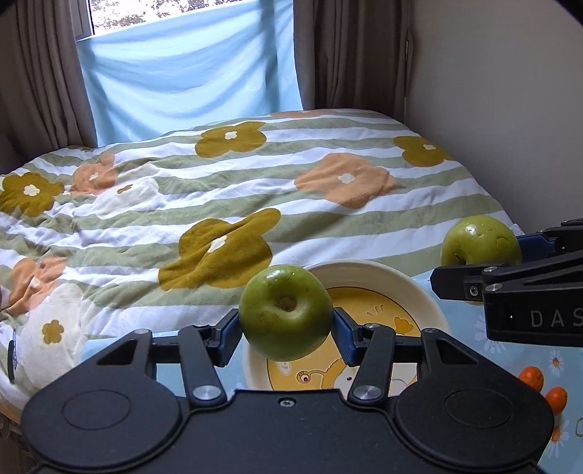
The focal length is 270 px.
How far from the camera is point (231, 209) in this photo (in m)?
0.684

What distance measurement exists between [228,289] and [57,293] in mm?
476

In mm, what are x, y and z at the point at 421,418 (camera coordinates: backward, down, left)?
(-48, 38, -31)

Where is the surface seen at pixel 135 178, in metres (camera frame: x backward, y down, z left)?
(-0.807, -0.257, 0.523)

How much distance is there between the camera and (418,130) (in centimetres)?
113.3

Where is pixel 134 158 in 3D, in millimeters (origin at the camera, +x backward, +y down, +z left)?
(-856, -351, 567)

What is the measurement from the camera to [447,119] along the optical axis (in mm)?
913

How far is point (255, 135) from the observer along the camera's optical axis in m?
0.912

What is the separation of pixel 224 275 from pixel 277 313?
433 mm

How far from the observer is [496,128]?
677 mm

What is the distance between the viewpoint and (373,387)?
62 millimetres

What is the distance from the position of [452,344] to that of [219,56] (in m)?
1.434

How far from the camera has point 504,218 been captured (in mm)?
569

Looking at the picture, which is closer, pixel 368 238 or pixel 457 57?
pixel 368 238

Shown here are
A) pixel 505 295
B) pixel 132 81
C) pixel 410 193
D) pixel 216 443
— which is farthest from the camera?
pixel 132 81

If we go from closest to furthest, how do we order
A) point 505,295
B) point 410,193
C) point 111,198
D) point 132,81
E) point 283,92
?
1. point 505,295
2. point 410,193
3. point 111,198
4. point 132,81
5. point 283,92

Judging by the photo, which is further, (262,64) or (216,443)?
(262,64)

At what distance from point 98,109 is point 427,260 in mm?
1597

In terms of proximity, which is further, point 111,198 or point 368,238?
point 111,198

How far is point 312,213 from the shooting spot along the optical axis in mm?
625

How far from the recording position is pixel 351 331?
10.7cm

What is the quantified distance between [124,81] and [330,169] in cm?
114.3

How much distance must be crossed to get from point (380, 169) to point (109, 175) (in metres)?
0.957
